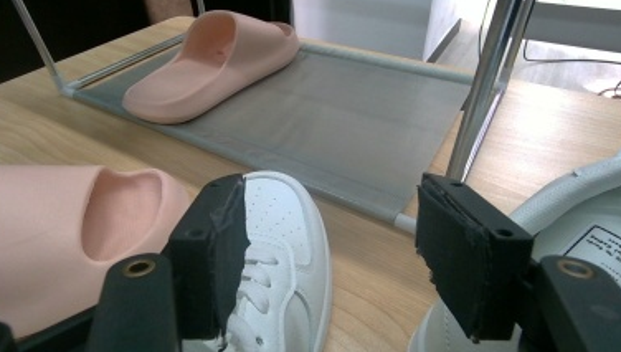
| point (9, 4) ↔ point (540, 321) distance (centimeters) | 143.9 |
| measured depth of point (478, 283) (centimeters) | 7.3 |
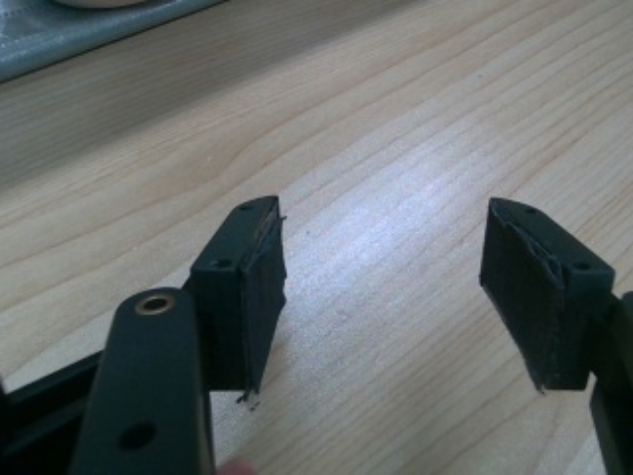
| point (501, 62) ↔ point (95, 169) distance (centimeters) | 17.2 |
| measured depth of point (107, 390) (centimeters) | 5.8 |
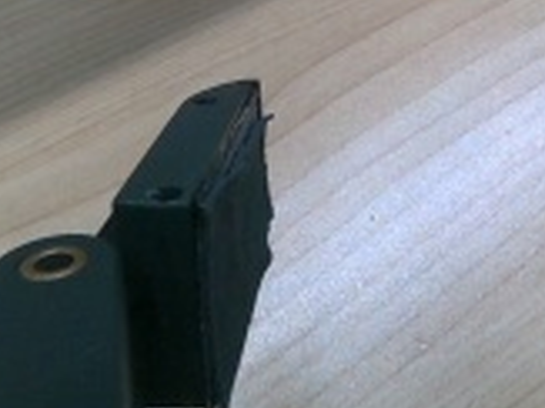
| point (419, 25) ↔ point (305, 319) distance (centimeters) | 8.5 |
| measured depth of point (305, 319) (centimeters) | 15.5 |
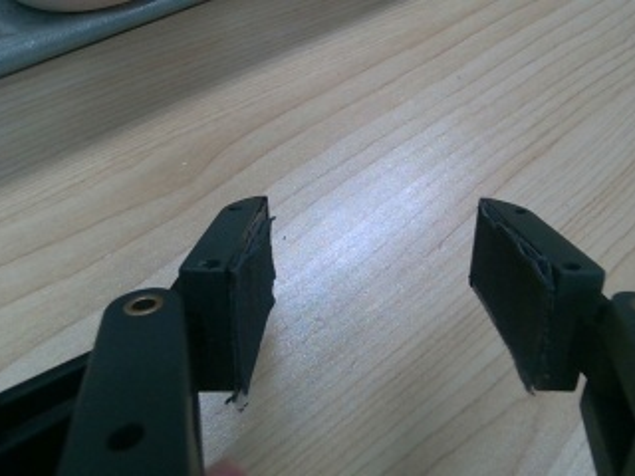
| point (548, 94) ↔ point (568, 32) distance (centimeters) | 4.9 |
| measured depth of point (149, 171) (centimeters) | 15.0 |
